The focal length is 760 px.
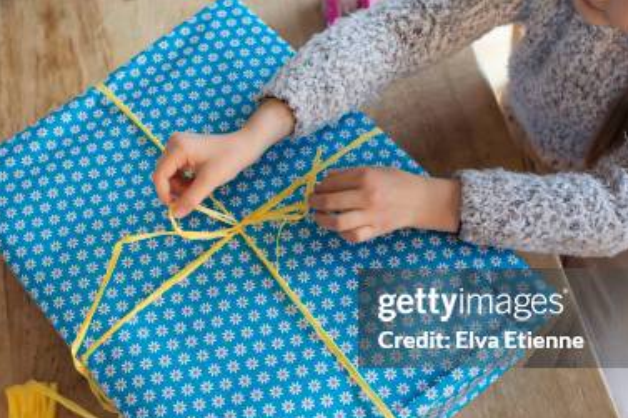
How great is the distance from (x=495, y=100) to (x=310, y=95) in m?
0.25

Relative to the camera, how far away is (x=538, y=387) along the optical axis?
0.70m

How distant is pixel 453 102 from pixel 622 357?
38 centimetres

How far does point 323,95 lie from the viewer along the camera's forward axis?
676 mm

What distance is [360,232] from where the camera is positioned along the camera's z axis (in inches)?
24.1

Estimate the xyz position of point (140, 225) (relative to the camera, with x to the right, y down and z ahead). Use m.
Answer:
(-0.15, 0.01, 0.64)

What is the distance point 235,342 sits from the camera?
1.95 ft

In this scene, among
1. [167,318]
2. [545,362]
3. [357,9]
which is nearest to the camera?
[167,318]

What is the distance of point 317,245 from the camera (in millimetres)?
637

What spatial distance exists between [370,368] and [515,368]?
186 millimetres

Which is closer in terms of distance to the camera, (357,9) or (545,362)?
(545,362)

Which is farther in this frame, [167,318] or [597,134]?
[597,134]

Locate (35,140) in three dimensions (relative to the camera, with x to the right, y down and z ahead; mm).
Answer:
(-250, -61, 666)

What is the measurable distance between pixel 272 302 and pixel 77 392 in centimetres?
23

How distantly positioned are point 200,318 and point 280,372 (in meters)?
0.08

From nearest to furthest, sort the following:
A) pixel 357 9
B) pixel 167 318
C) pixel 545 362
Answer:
pixel 167 318 < pixel 545 362 < pixel 357 9

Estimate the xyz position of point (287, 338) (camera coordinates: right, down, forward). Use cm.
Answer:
(-2, 10, 60)

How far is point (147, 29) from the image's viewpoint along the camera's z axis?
2.86 feet

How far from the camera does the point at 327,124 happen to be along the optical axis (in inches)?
27.5

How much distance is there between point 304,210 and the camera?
2.12ft

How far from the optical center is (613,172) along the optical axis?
69cm

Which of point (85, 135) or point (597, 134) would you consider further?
point (597, 134)

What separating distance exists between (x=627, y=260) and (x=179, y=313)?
57cm
